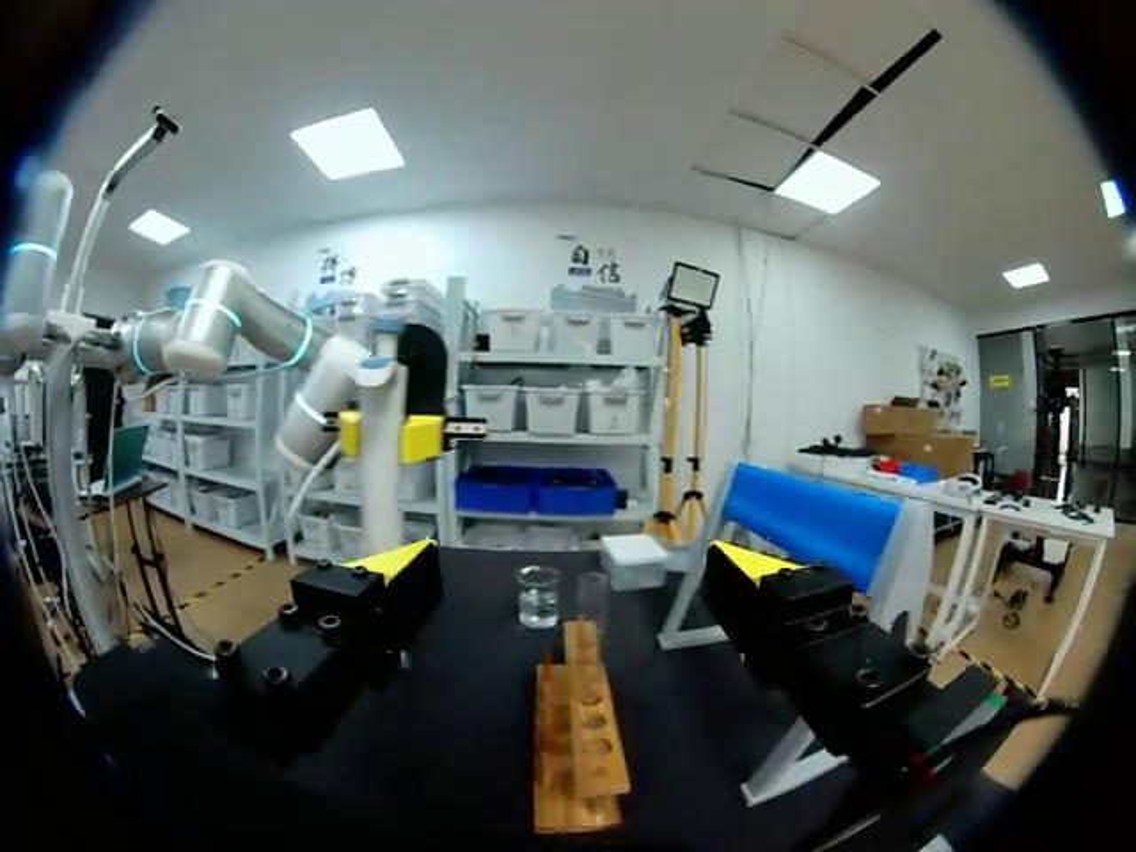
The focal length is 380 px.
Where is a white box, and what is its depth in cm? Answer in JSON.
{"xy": [554, 407], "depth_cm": 186.7}
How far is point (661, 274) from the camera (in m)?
2.537
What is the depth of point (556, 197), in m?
2.424
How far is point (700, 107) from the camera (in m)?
1.365
